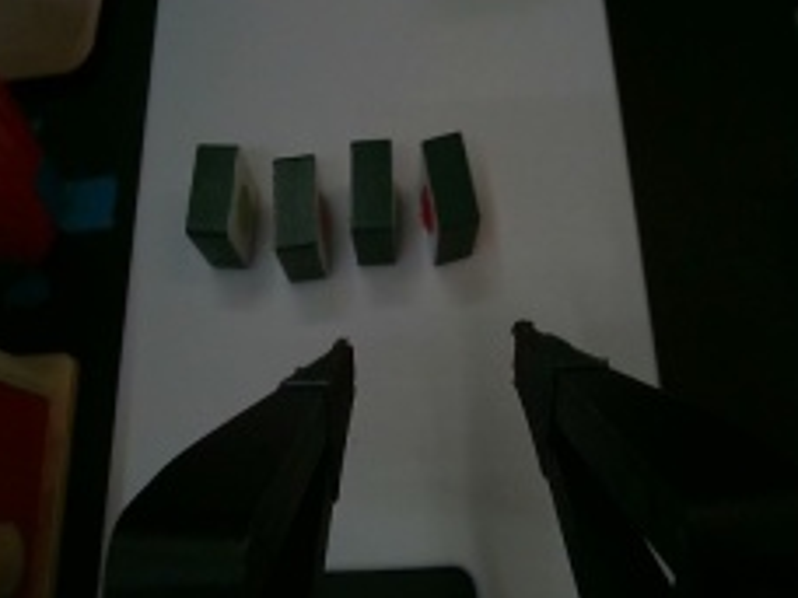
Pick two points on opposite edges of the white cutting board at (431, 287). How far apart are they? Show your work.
Real size ≈ 26.3 cm
Edges: (135, 261), (644, 306)
Size in pixels = √((644 - 135)² + (306 - 261)²) = 511 px
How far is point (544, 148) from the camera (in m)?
0.301
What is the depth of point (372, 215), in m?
0.249
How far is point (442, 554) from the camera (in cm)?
25.2
